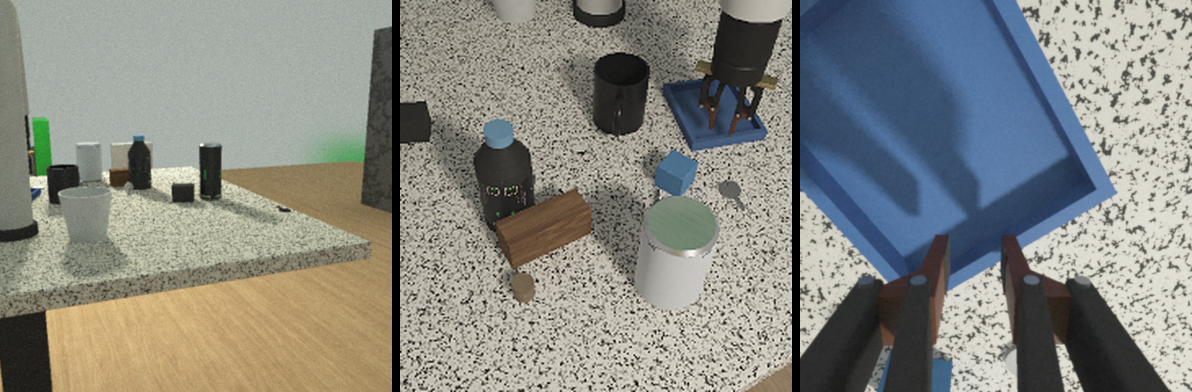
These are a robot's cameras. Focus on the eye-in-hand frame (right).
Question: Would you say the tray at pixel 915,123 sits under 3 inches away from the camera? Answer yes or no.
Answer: No

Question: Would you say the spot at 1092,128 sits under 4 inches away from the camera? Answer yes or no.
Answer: No

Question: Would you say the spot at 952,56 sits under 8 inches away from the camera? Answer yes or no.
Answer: Yes

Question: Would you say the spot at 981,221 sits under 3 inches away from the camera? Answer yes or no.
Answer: No

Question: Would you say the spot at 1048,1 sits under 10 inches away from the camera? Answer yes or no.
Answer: Yes

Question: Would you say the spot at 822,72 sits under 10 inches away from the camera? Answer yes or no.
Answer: Yes

